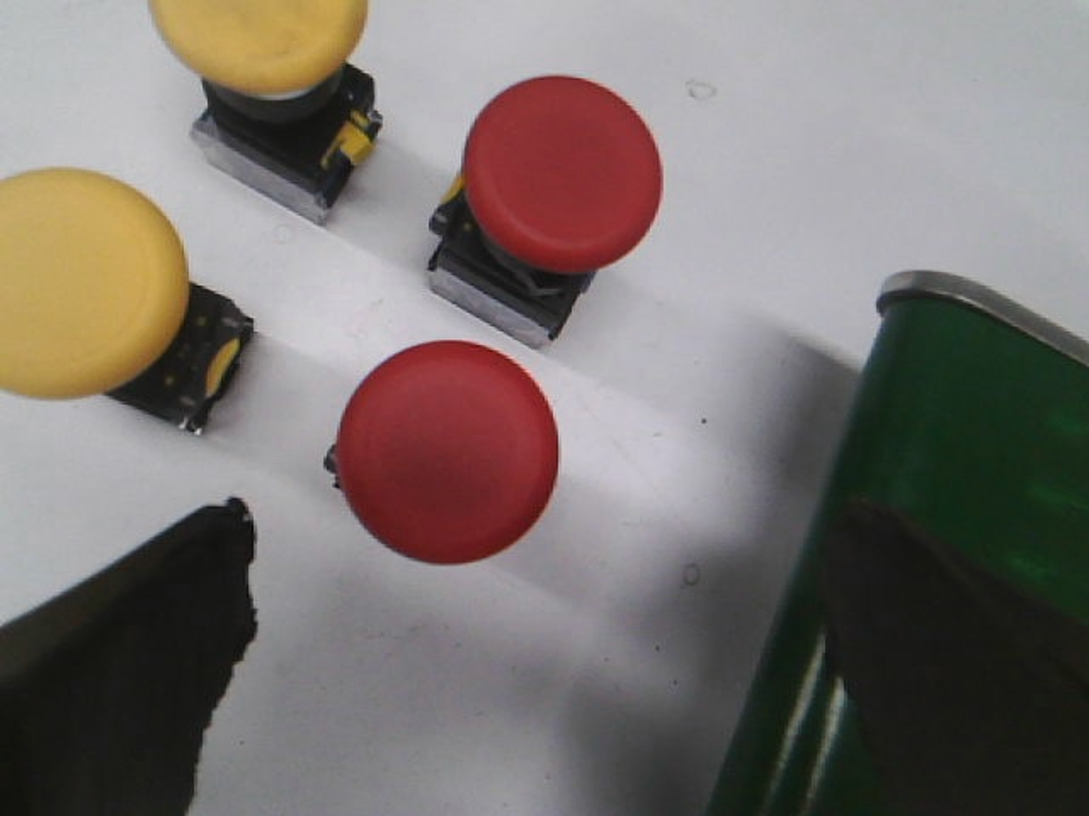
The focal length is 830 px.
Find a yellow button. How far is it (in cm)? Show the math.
Position in the image: (92, 255)
Opposite edges: (94, 172), (94, 391)
Span in the image = 391 - 172 = 219 px
True span ≈ 3.7 cm
Depth = focal length * true span / span in the image = 830 * 3.7 / 219 = 14.0 cm
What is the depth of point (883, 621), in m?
0.092
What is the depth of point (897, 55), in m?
0.266
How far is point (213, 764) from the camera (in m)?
0.194
